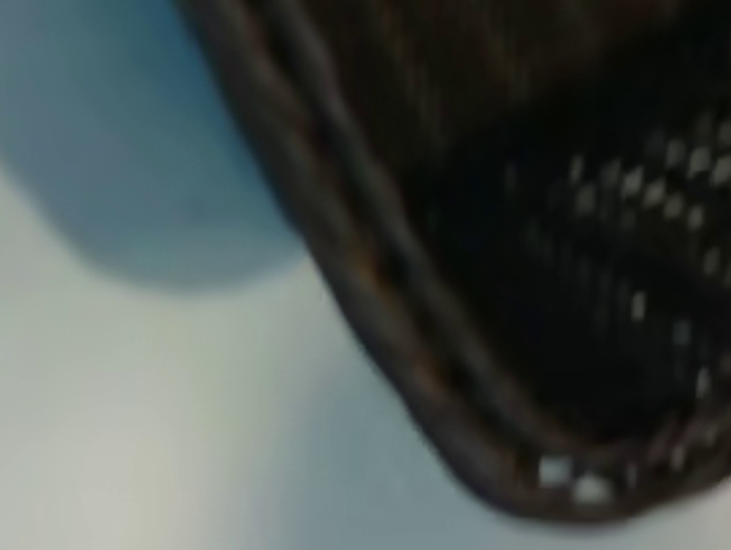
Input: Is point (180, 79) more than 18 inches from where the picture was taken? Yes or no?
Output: No
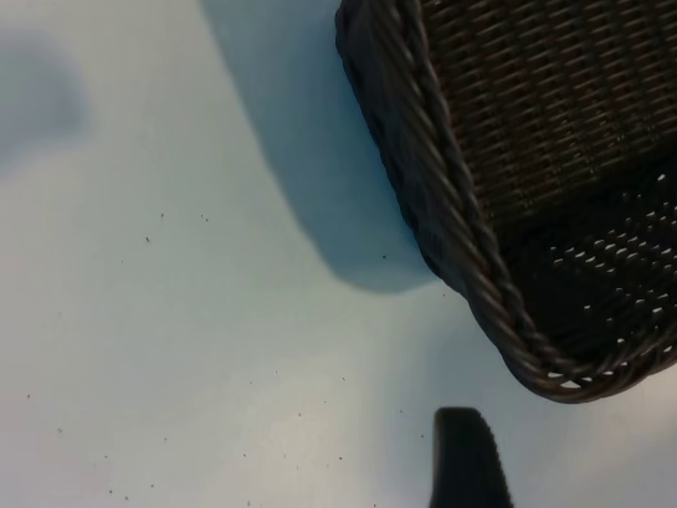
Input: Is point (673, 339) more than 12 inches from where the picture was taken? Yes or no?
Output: No
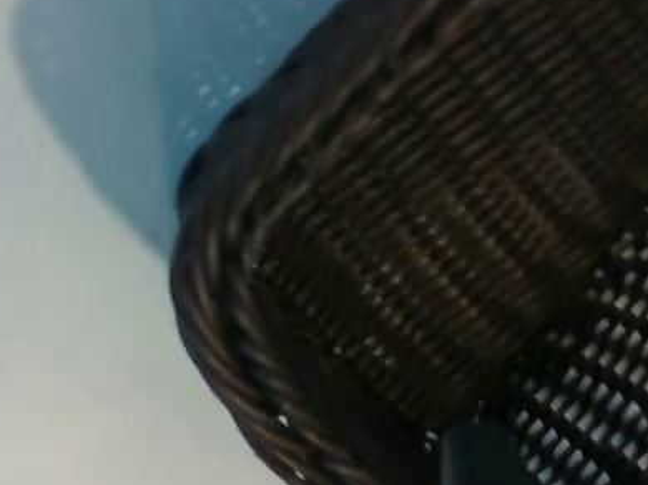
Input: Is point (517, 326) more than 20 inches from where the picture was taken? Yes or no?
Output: No
